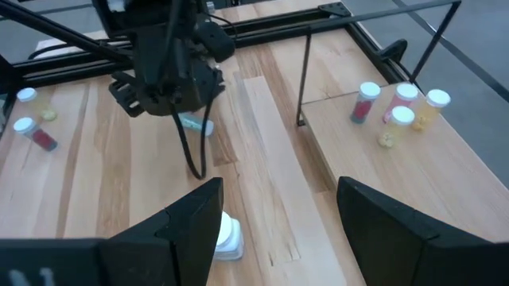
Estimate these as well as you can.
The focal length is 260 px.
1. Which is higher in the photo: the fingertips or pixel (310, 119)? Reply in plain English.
In the photo, pixel (310, 119) appears higher than the fingertips.
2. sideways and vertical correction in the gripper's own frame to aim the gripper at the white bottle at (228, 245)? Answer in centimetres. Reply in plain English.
The sideways and vertical offset from the gripper's axis to the white bottle at (228, 245) is 4.4 cm left and 14.4 cm down.
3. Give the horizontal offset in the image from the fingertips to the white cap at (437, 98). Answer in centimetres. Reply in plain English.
Centering the tool tip on the white cap at (437, 98) calls for a sideways translation of 21.9 cm right.
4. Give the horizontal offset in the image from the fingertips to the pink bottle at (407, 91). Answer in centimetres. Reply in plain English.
Centering the tool tip on the pink bottle at (407, 91) calls for a sideways translation of 18.4 cm right.
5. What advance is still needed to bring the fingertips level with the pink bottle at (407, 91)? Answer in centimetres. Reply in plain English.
Measured along the approach axis, the fingertips are short of the pink bottle at (407, 91) by 24.6 cm.
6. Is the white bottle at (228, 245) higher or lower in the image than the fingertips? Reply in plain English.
The white bottle at (228, 245) is lower in the image.
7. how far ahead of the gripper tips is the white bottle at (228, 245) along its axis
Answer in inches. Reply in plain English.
To be level with the white bottle at (228, 245), the gripper must still advance 4.9 in.
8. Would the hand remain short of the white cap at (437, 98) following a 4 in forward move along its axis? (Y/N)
Y
